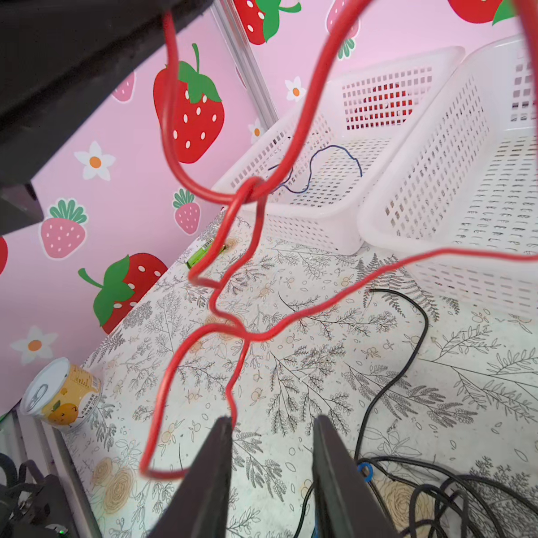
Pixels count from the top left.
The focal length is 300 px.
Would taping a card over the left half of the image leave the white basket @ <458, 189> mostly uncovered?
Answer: Yes.
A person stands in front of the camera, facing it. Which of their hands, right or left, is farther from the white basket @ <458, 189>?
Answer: Right.
